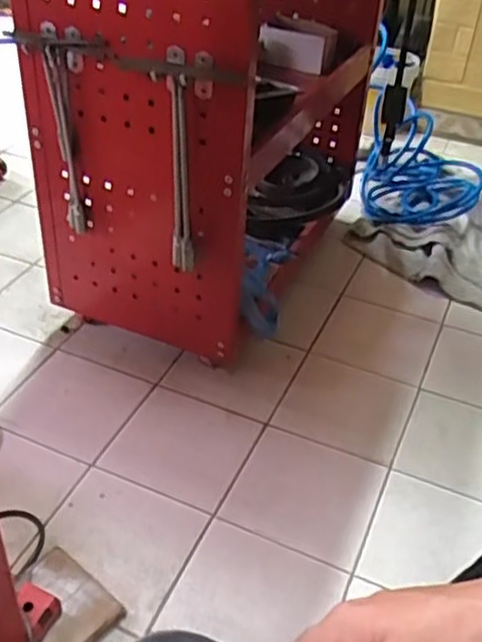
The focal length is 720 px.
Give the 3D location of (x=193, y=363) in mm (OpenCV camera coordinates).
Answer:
(-85, 74, 1263)

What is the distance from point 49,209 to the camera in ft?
3.911

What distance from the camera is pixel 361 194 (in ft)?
6.065

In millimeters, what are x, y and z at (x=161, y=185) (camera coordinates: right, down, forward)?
(-118, -199, 1047)

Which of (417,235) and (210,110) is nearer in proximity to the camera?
(210,110)

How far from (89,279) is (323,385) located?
44.7 centimetres

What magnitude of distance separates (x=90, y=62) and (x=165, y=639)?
29.25 inches

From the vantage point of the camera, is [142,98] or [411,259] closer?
[142,98]

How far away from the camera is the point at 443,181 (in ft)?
5.981

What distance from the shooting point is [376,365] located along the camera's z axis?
132.1 cm

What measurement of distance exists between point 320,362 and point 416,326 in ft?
0.792

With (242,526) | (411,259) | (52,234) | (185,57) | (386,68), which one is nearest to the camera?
(185,57)

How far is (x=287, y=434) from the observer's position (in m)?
1.165

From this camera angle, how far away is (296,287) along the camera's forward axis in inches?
59.88

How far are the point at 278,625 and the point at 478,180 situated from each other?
123.8 centimetres

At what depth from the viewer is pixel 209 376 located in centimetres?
125.3

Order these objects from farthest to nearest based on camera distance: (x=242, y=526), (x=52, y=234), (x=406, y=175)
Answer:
(x=406, y=175)
(x=52, y=234)
(x=242, y=526)

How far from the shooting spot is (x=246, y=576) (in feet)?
3.136

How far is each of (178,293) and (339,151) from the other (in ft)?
2.322

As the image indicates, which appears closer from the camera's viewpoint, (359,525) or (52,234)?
(359,525)

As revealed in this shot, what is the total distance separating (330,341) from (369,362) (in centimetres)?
8.2

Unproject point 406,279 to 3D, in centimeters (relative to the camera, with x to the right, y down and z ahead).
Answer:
(35.4, -9.0, 156.0)

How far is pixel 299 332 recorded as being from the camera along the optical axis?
1.422m
